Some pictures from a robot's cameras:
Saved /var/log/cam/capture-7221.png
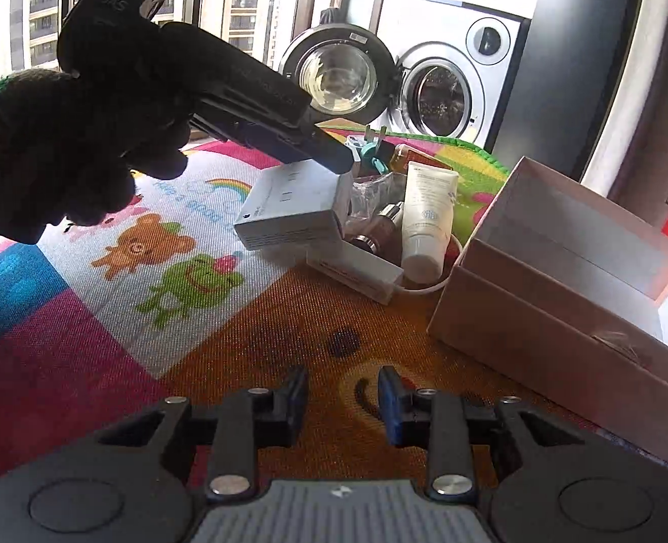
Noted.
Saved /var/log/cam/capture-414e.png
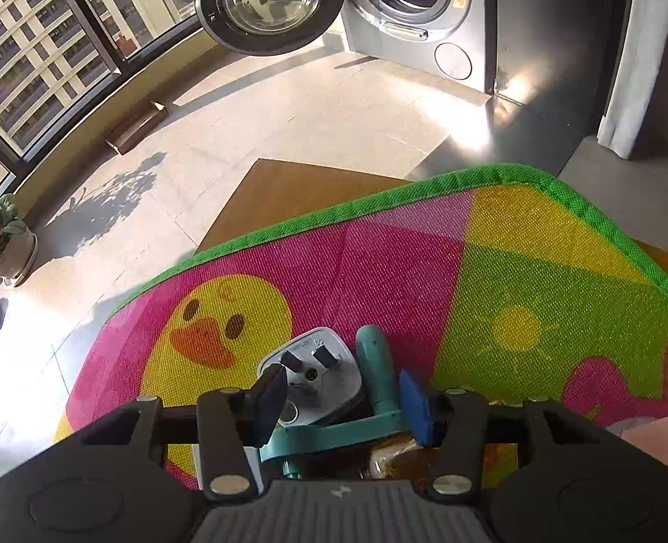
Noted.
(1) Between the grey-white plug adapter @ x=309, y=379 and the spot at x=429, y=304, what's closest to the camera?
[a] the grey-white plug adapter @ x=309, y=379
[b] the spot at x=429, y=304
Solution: [a] the grey-white plug adapter @ x=309, y=379
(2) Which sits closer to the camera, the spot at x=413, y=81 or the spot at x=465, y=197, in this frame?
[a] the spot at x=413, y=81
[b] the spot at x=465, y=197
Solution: [b] the spot at x=465, y=197
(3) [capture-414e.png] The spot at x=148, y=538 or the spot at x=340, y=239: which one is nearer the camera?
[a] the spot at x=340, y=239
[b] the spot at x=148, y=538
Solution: [b] the spot at x=148, y=538
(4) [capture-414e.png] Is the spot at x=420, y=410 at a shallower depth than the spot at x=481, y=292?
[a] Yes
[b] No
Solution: [a] Yes
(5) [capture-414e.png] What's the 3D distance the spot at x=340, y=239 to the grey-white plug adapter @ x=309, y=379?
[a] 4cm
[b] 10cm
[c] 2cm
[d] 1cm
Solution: [b] 10cm
